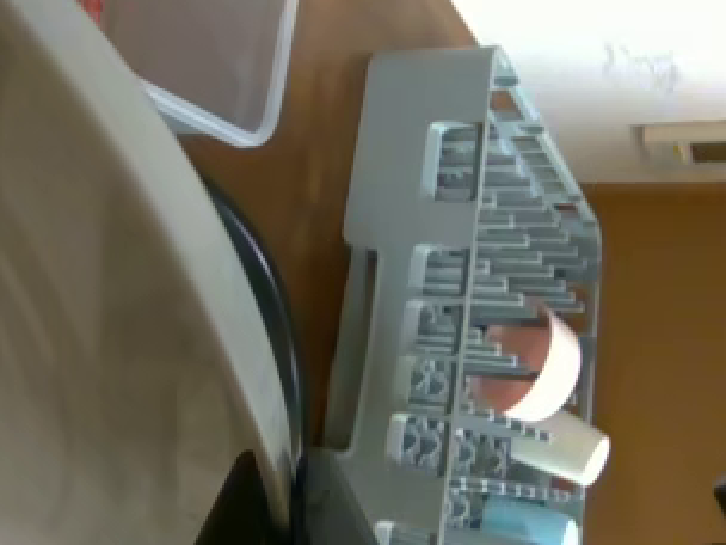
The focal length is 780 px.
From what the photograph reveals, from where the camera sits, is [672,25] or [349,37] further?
[672,25]

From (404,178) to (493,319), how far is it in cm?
20.6

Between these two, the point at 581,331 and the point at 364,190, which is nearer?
the point at 364,190

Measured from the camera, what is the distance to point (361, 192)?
0.589m

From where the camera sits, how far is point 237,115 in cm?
31.1

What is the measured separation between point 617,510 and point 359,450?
2.459ft

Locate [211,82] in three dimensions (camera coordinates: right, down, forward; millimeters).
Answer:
(-66, -82, 325)

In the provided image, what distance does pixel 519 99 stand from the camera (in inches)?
26.29

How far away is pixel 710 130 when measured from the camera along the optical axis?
3.326 ft

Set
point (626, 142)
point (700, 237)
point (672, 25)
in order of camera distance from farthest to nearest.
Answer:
point (700, 237) → point (626, 142) → point (672, 25)

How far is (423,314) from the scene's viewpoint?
552 mm

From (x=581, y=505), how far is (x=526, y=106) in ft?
1.525

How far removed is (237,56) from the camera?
318 mm

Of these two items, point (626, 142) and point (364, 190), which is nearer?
point (364, 190)

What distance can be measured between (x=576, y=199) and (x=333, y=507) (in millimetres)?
846

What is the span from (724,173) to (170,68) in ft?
3.246

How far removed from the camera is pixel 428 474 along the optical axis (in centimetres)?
52.0

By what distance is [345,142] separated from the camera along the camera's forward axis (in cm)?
58.7

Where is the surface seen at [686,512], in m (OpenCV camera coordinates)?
(0.436, 0.324, 1.121)

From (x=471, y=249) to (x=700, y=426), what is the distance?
0.744 meters

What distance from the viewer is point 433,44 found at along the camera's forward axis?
2.432ft

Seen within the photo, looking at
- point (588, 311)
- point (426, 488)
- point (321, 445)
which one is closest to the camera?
point (426, 488)

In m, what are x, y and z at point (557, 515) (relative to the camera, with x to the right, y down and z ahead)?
(0.197, 0.248, 0.838)
